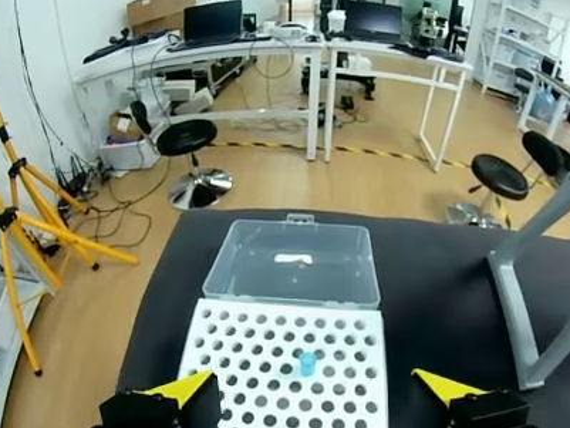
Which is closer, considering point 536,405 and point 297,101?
point 536,405

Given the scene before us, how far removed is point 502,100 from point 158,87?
4169 mm

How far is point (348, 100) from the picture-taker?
2.527 m

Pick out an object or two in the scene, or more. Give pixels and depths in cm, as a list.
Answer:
- white tip box (270, 405): 14.6 cm

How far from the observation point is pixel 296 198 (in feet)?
5.244

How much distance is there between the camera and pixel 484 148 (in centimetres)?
207.1

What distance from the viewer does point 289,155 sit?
1.913 metres

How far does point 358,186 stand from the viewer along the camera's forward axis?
5.440 feet

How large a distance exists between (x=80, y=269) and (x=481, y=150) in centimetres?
286.3

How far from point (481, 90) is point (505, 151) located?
6.569 feet

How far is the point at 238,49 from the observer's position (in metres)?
1.368

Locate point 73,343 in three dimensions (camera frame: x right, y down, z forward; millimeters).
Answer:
(-956, 512, 1001)

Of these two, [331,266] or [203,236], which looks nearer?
[331,266]

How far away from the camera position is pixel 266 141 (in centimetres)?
207.1

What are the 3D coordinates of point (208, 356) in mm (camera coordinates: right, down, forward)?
(-51, 88, 172)

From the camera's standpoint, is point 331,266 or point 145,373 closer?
point 145,373

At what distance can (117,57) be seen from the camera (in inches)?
55.86

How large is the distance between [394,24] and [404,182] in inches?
40.67
